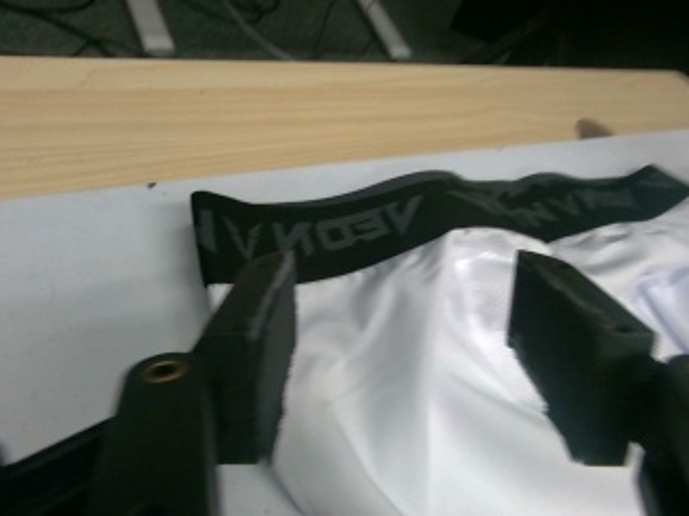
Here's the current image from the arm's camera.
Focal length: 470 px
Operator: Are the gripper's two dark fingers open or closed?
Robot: Open, with a gap between them
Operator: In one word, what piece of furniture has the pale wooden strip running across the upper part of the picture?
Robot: Table
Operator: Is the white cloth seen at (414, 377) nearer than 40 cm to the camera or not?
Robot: Yes.
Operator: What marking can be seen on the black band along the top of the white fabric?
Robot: It has grey block lettering repeated along it.
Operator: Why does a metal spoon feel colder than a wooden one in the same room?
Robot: Metal conducts heat away from your hand faster than wood does.
